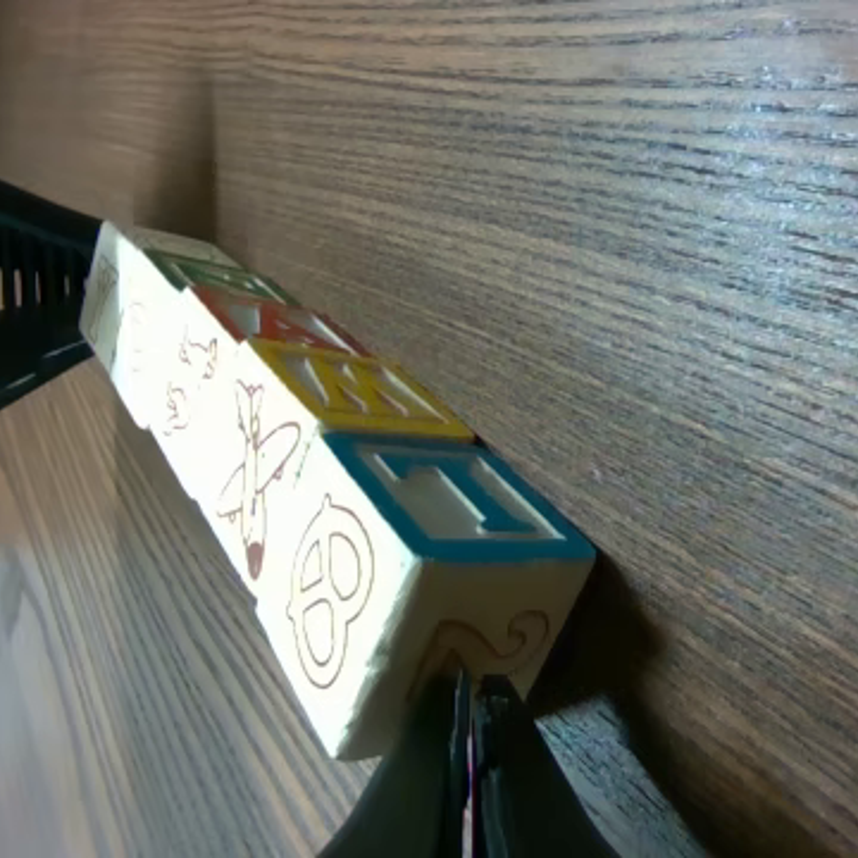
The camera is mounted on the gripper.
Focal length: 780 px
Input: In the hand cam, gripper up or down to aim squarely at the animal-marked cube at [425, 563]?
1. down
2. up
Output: 2.
